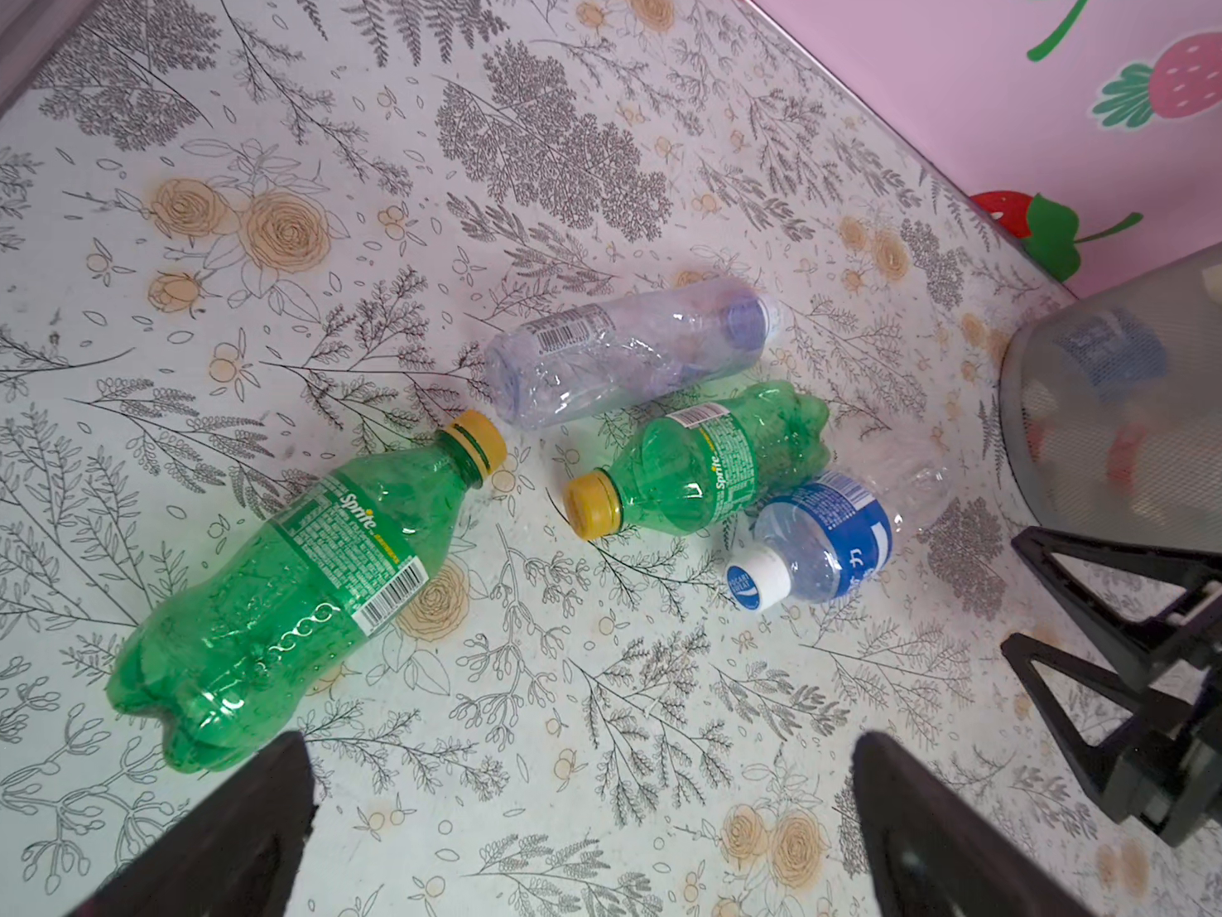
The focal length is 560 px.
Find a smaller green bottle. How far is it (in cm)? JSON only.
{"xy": [711, 459], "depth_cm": 28.2}
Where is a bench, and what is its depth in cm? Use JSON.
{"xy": [74, 285], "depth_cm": 23.9}
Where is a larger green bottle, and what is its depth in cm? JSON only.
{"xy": [297, 587], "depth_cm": 20.2}
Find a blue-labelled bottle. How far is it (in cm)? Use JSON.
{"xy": [827, 538], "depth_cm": 30.4}
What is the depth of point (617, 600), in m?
0.315
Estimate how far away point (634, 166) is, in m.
0.370
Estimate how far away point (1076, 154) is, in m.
0.488
